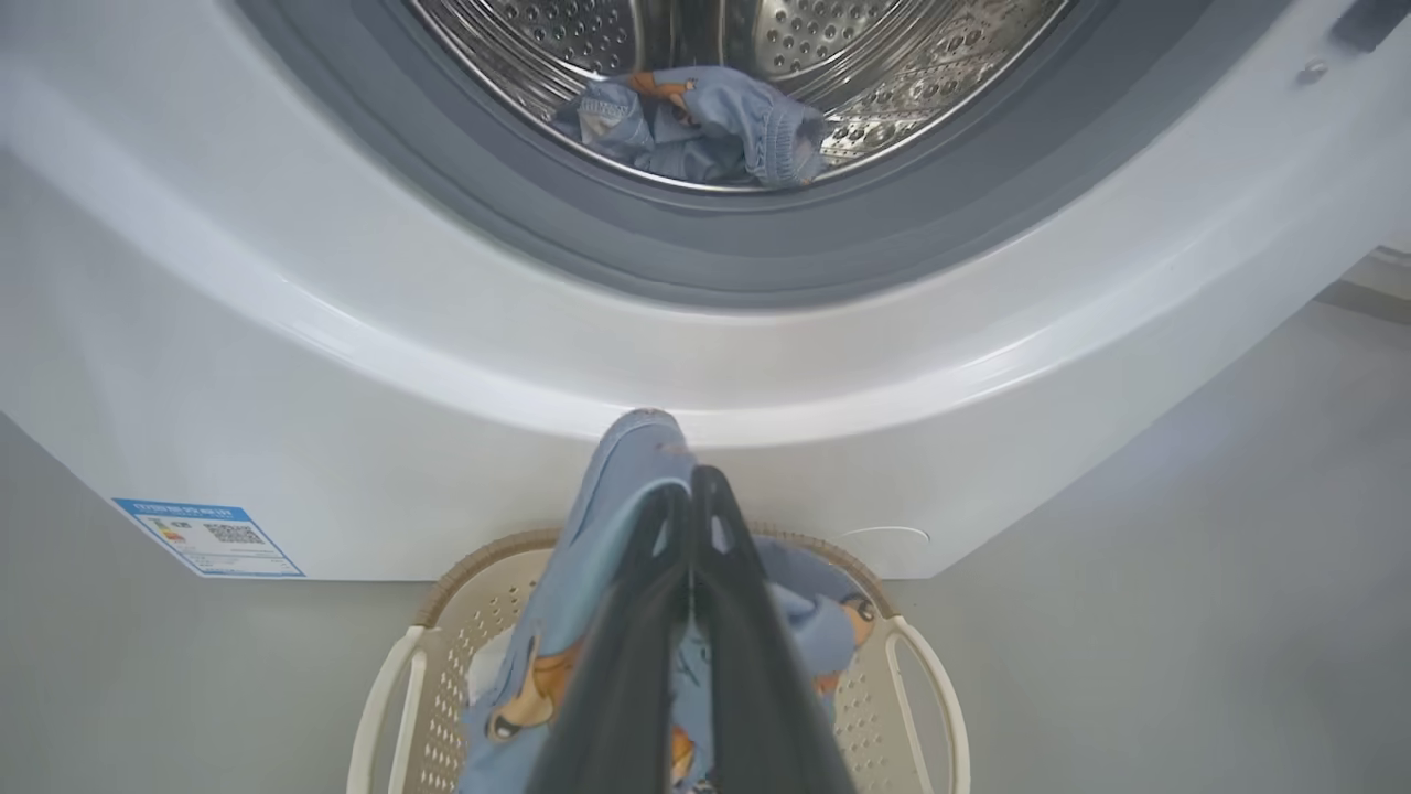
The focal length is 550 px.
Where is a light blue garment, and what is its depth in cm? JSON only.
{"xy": [736, 133], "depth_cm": 25.9}
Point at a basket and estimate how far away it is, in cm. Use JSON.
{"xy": [477, 597], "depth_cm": 29.9}
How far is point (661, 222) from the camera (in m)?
0.223
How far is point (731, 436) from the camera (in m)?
0.284
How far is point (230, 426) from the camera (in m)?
0.228
